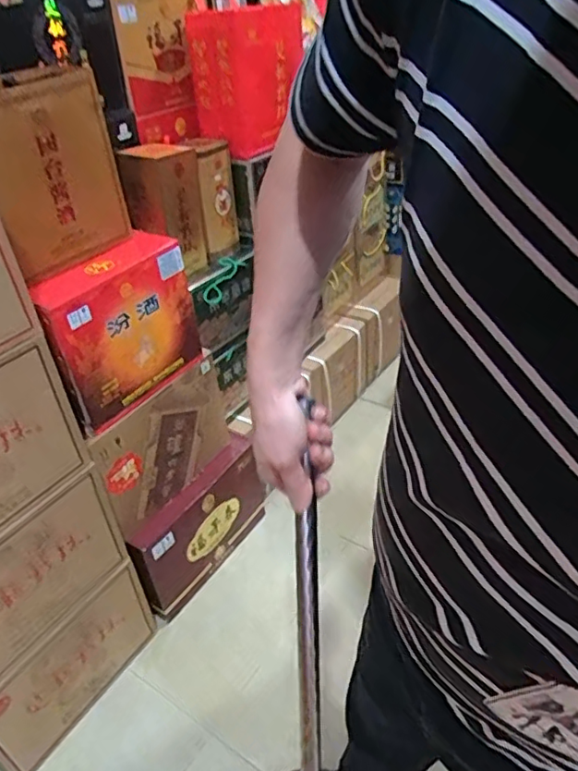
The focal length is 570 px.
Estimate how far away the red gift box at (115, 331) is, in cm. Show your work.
Opposite edges: (55, 363), (189, 289)
Physical size ~ 31.6 cm
Apparent size = sqrt((189 - 55)**2 + (363 - 289)**2) = 153 px
Depth = focal length * physical size / apparent size = 570 * 31.6 / 153 = 117.7 cm
